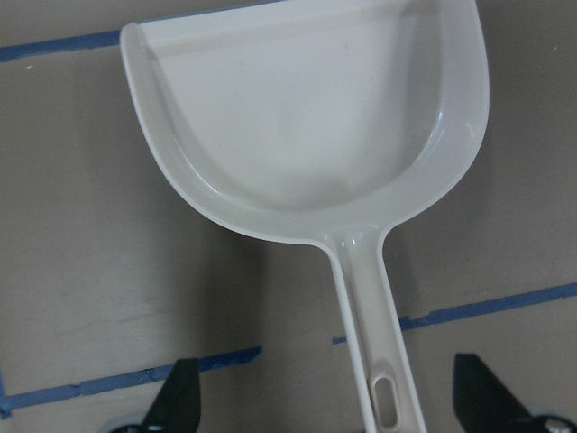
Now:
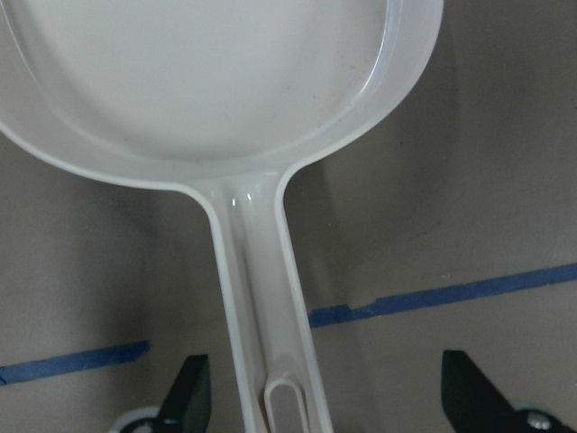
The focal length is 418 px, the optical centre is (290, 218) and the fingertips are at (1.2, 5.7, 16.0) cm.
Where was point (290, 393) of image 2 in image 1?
[388, 385]
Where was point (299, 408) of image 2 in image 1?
[394, 395]
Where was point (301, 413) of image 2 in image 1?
[395, 399]
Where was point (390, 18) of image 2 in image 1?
[443, 100]
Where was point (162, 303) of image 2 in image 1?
[270, 318]
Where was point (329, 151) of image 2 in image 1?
[414, 214]
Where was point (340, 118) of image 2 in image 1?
[405, 175]
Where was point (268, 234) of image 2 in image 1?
[370, 271]
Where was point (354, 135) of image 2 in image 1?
[431, 202]
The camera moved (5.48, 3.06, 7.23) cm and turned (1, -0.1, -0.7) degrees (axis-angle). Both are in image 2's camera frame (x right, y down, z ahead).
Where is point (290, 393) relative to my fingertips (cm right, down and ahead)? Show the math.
In image 1: (388, 385)
Lens distortion: small
With the camera's turn undone = (388, 385) rotated by (-1, 0.1, 0.7) degrees = (387, 395)
Disparity in x = 387 − 290 = 97 px
Pixels from centre = 387 − 290 = 97 px
Depth = (focal length × move right − pixels from centre × move ahead) / disparity = (418 × 5.48 − 97 × 7.23) / 97 = (2290.64 − 701.31) / 97 = 1589.33 / 97 = 16.4 cm
Right of the camera = (x − centre x) × depth / focal length = (290 − 290) × 16.4 / 418 = 0.0 cm
Down from the camera = (y − centre y) × depth / focal length = (393 − 218) × 16.4 / 418 = 6.9 cm
From the fingertips = (right, down, depth) − fingertips = (0.0, 6.9, 16.4) − (1.2, 5.7, 16.0) = (-1.2, 1.2, 0.4) cm
Between the fingers? maybe
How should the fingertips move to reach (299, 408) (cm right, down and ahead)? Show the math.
In image 1: (394, 395)
Lens distortion: small
With the camera's turn undone = (394, 395) rotated by (-1, 0.1, 0.7) degrees = (393, 405)
Disparity in x = 393 − 299 = 94 px
Pixels from centre = 393 − 290 = 103 px
Depth = (focal length × move right − pixels from centre × move ahead) / disparity = (418 × 5.48 − 103 × 7.23) / 94 = (2290.64 − 744.69) / 94 = 1545.95 / 94 = 16.4 cm
Right of the camera = (x − centre x) × depth / focal length = (299 − 290) × 16.4 / 418 = 0.4 cm
Down from the camera = (y − centre y) × depth / focal length = (408 − 218) × 16.4 / 418 = 7.5 cm
From the fingertips = (right, down, depth) − fingertips = (0.4, 7.5, 16.4) − (1.2, 5.7, 16.0) = (-0.8, 1.8, 0.4) cm
Between the fingers? maybe
